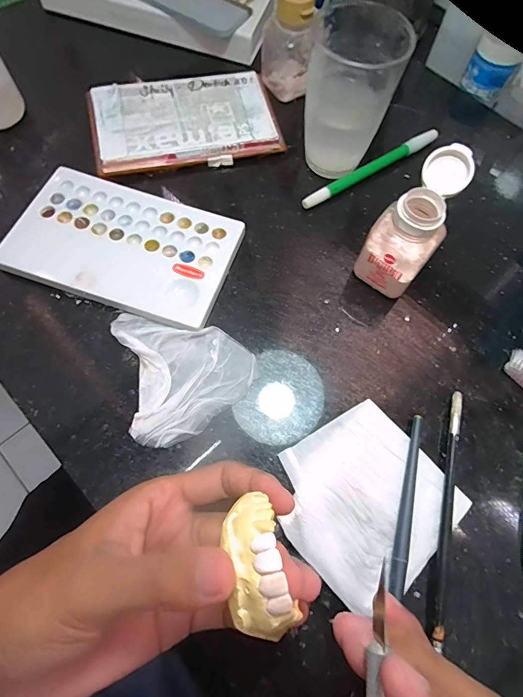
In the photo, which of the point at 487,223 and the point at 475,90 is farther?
the point at 475,90

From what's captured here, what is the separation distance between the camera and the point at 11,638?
0.135 meters

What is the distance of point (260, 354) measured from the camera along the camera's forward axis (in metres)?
0.259

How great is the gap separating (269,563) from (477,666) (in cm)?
15.6

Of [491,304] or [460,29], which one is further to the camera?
[460,29]

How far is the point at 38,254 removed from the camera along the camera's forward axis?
270 millimetres

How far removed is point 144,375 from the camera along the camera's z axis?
0.248 m

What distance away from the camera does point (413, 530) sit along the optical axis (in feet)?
0.696

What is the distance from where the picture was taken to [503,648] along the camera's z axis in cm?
19.6

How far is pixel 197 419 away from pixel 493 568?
0.195m

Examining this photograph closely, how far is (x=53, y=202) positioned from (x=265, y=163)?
0.555 feet

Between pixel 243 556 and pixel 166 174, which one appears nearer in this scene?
pixel 243 556

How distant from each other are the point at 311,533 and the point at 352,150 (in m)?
0.276

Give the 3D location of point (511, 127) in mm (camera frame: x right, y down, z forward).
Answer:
(248, -218, 380)

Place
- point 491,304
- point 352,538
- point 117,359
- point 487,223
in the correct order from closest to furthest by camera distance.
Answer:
point 352,538
point 117,359
point 491,304
point 487,223

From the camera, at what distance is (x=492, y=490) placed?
228 mm

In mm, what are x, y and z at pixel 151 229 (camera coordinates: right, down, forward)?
(-81, -87, 284)

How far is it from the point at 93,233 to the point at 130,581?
0.765 feet

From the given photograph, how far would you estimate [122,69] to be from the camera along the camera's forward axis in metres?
0.372

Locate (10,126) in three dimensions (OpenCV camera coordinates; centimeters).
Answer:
(-21.1, -18.5, 32.9)

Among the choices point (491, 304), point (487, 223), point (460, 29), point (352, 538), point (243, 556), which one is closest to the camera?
point (243, 556)

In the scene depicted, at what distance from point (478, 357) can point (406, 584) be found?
0.155m

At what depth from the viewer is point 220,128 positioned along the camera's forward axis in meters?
0.322
